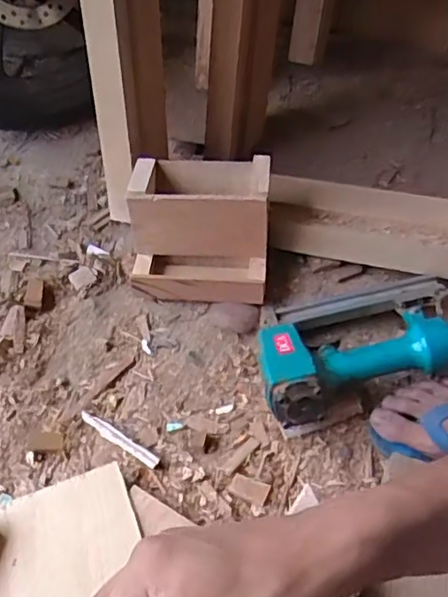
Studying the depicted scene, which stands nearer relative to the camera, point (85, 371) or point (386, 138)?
point (85, 371)

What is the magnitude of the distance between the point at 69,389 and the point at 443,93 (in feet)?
2.580

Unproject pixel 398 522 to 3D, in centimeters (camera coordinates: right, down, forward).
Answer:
(7.6, 9.8, 27.0)

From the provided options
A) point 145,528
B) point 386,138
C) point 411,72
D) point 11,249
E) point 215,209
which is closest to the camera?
point 145,528

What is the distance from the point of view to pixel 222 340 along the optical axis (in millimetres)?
732

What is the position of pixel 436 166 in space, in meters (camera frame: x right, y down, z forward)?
(0.337, -0.209, 0.976)

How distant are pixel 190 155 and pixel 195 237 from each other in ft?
0.897

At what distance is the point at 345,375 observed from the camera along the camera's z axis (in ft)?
2.064

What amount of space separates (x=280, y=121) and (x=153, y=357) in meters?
0.503

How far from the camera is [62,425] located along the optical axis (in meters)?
0.678

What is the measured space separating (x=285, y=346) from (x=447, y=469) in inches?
14.05

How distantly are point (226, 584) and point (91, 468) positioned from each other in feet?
1.368

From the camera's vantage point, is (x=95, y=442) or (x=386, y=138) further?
(x=386, y=138)

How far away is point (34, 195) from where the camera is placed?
0.944 meters

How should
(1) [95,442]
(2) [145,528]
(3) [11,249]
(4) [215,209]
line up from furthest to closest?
1. (3) [11,249]
2. (4) [215,209]
3. (1) [95,442]
4. (2) [145,528]

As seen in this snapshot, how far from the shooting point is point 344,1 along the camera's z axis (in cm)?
98.8

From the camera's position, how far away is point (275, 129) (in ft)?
3.339

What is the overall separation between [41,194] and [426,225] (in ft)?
1.888

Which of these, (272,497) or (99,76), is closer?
(272,497)

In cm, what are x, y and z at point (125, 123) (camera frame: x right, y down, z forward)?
(-12.7, -22.7, 78.0)

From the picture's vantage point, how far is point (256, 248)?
2.517ft

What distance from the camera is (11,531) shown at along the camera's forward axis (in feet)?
1.911

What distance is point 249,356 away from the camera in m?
0.718
